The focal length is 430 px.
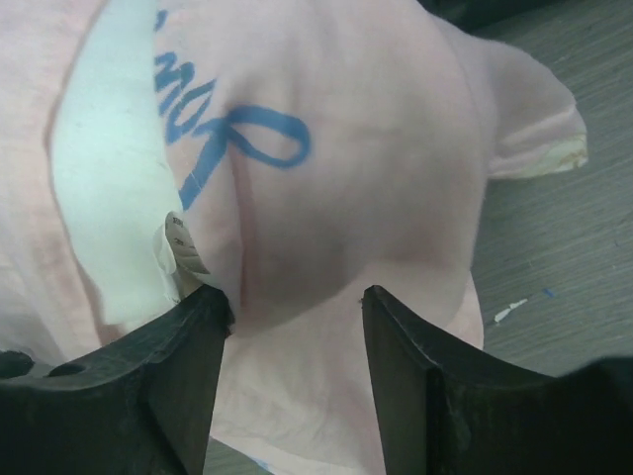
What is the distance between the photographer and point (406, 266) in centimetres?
18.0

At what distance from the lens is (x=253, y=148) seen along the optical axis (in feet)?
0.420

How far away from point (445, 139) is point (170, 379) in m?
0.122

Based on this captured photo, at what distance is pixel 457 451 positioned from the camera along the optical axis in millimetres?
64

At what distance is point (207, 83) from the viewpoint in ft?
0.390

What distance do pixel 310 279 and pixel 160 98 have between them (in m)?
0.080

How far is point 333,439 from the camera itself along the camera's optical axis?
0.224m

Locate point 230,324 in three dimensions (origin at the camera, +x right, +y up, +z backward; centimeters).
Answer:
(-3.0, -3.1, -15.0)

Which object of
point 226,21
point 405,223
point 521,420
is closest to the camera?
point 521,420

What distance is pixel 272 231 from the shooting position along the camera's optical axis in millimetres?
142

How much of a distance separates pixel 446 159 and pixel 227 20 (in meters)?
0.090

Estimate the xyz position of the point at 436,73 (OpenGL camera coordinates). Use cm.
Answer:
(4.1, 5.6, -14.9)

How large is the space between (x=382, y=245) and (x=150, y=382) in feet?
0.361

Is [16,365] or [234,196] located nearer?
[234,196]

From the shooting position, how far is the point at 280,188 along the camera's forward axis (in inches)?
5.36

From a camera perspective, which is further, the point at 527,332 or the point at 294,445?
the point at 527,332

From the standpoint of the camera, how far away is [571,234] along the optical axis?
30.7cm
